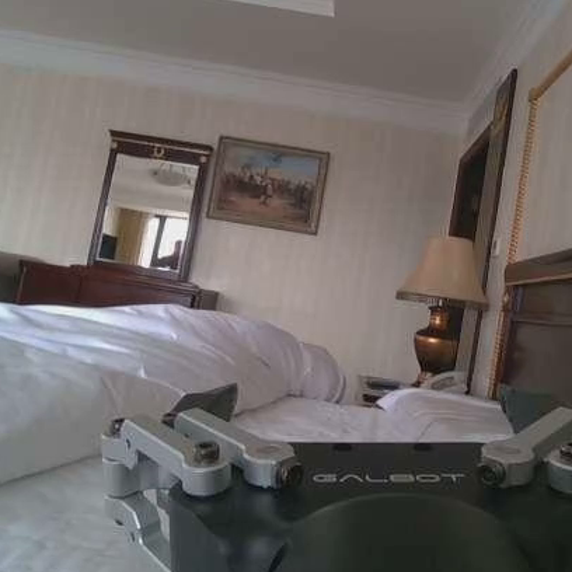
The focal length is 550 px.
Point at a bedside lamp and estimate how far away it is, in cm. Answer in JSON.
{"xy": [443, 282], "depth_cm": 249.8}
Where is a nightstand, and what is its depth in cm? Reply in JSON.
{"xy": [372, 387], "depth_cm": 238.3}
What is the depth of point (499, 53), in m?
3.11
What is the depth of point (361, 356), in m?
3.88
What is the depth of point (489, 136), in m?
3.18
